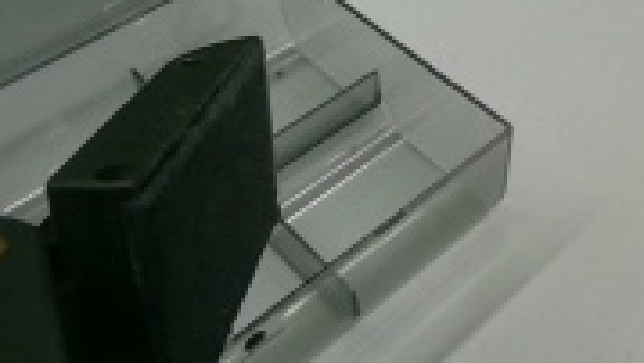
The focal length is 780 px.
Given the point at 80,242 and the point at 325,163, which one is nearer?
the point at 80,242

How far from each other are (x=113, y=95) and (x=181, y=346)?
0.216 meters

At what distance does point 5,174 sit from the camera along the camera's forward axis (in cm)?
28.7

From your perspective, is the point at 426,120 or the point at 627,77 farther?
the point at 627,77

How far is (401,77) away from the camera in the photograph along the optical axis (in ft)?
0.817

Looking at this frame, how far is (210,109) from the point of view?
0.091 metres

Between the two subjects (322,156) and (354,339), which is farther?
(322,156)

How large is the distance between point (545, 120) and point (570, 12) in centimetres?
6.3

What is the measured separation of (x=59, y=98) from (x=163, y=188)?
21.0cm

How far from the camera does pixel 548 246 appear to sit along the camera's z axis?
0.789 feet

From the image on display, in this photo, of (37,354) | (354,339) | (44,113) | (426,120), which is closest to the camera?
(37,354)

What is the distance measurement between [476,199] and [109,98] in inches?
5.32

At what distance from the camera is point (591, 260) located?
235 mm

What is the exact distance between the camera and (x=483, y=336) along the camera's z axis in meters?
0.225

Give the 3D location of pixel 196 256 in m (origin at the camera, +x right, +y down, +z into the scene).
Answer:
(-0.013, 0.008, 0.086)

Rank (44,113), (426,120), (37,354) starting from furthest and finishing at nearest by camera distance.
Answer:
(44,113) → (426,120) → (37,354)

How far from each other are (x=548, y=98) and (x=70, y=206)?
0.232m

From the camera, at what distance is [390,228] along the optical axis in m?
0.202

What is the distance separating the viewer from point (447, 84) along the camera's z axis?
0.228 meters

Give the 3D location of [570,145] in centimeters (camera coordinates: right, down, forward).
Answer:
(8.8, -1.2, 26.5)

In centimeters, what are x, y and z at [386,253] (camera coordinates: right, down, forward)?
(1.8, 1.9, 21.2)

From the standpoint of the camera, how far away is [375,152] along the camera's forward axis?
0.271 m

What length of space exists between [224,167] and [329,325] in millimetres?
133
